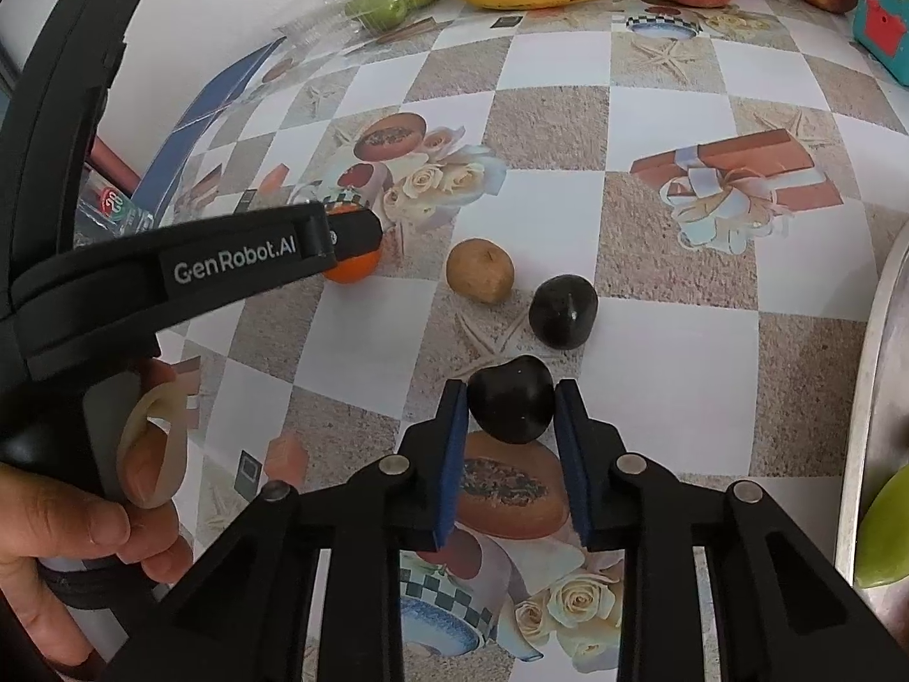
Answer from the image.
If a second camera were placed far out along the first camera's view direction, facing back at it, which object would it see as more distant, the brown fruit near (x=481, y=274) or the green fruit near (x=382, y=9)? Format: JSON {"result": "the brown fruit"}
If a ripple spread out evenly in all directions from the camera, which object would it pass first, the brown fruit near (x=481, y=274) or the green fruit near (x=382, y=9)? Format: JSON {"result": "the brown fruit"}
